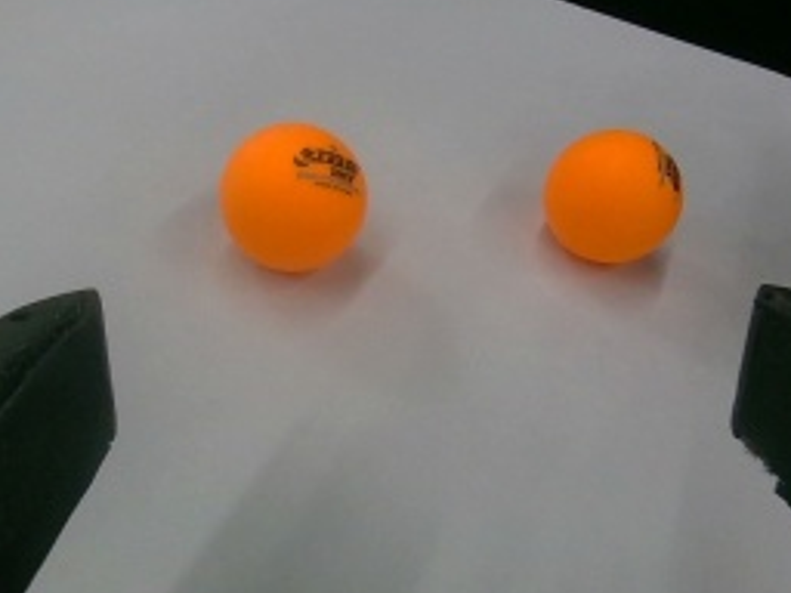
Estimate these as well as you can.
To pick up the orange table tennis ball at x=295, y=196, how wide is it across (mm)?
About 37 mm
